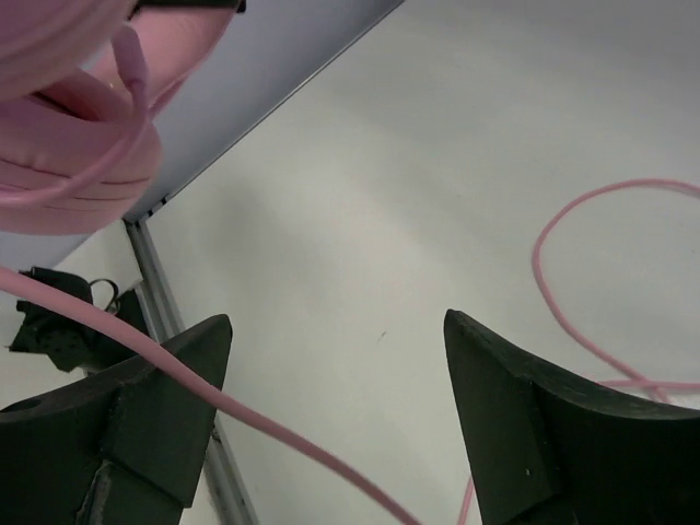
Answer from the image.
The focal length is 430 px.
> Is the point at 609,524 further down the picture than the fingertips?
Yes
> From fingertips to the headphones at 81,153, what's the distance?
About 3.7 in
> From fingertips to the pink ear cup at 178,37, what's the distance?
About 7.7 in
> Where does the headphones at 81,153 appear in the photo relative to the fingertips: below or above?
Above
